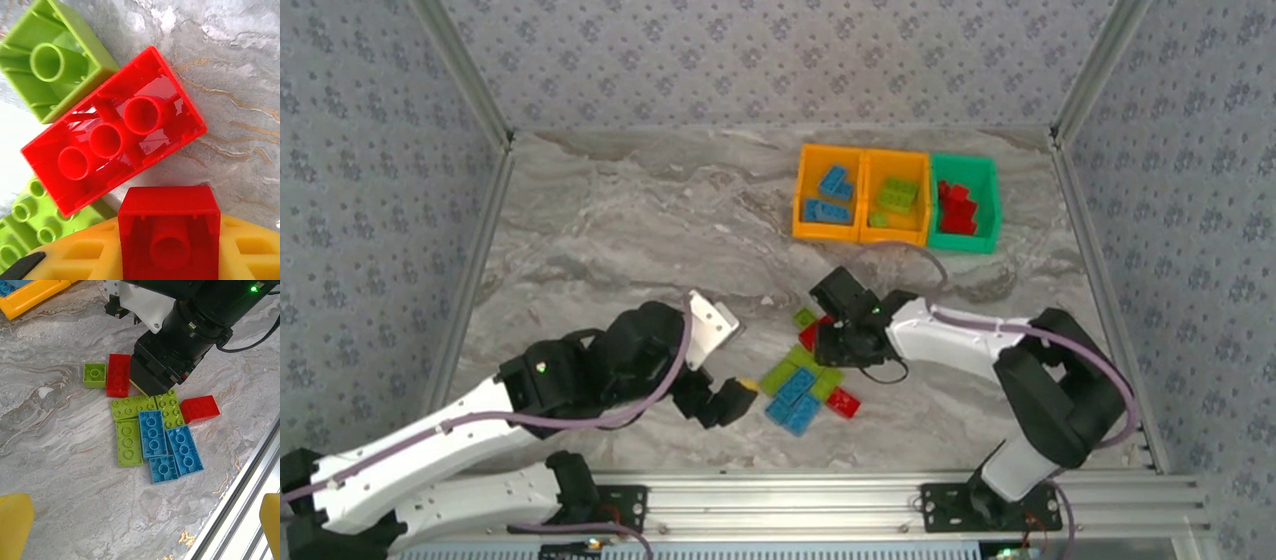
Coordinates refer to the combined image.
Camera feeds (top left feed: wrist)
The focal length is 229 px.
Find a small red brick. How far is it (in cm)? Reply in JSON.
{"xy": [169, 236], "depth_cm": 7.0}
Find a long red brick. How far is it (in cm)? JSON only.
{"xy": [113, 130], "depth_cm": 8.4}
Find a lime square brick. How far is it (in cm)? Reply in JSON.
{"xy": [52, 58], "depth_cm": 8.4}
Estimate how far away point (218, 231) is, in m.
0.068
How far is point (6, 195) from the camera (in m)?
0.121
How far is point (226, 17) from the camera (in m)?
0.085
